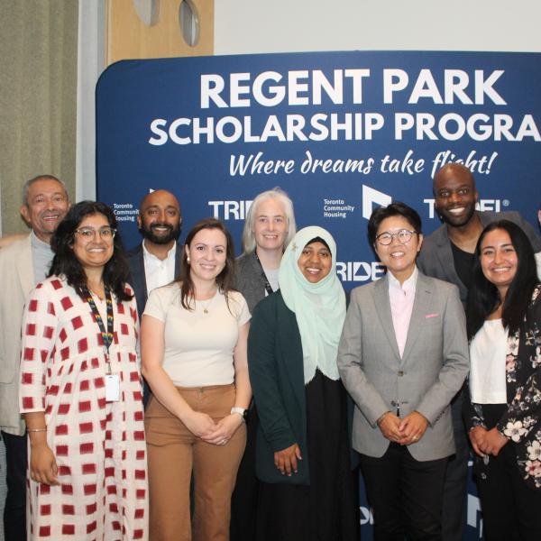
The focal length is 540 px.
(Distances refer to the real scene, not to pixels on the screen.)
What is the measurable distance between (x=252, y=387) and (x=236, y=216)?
4.61ft

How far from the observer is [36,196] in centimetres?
282

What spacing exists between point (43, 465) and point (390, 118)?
2710 mm

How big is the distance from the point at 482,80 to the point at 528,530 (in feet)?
8.35

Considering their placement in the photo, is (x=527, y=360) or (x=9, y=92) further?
(x=9, y=92)

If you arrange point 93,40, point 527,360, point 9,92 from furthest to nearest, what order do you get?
point 93,40, point 9,92, point 527,360

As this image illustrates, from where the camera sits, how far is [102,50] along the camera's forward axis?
3.96 m

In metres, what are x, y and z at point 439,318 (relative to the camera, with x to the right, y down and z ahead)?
(0.72, 0.21, 2.32)

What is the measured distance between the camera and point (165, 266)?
308 cm

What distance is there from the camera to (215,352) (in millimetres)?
2398

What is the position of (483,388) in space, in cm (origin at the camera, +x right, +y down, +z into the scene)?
(90, 50, 228)

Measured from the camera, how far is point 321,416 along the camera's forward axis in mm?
2404

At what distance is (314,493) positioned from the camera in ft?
7.88

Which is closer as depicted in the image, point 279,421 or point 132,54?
point 279,421

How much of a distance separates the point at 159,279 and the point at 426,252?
4.85 feet

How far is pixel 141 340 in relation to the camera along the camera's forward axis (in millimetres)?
2389

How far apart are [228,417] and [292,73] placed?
2.19 metres

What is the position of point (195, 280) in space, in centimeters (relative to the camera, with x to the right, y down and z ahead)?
(-35, 5, 250)

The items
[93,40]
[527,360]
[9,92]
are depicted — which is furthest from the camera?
[93,40]

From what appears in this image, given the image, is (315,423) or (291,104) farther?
(291,104)

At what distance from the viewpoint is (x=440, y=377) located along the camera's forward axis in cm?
229

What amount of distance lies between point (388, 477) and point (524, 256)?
1.11 meters

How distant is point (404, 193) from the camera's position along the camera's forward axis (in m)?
3.46
